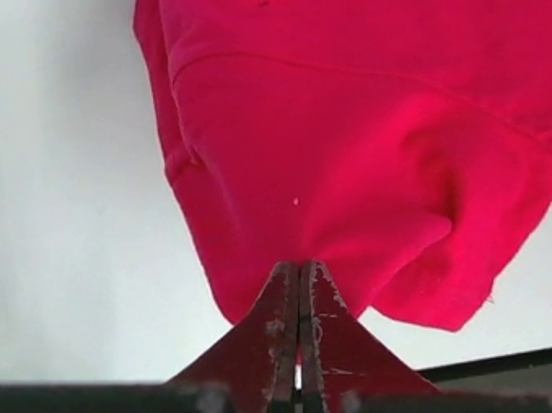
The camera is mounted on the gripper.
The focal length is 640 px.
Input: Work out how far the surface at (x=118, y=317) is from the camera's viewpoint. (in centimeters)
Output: 38.0 centimeters
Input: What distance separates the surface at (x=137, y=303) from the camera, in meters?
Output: 0.380 meters
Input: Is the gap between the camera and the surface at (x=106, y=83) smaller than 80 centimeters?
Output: yes
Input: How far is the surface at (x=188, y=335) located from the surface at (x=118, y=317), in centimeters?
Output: 4.2 centimeters
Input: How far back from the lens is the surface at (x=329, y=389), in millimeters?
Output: 77 millimeters
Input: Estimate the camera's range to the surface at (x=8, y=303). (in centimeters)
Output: 37.0 centimeters
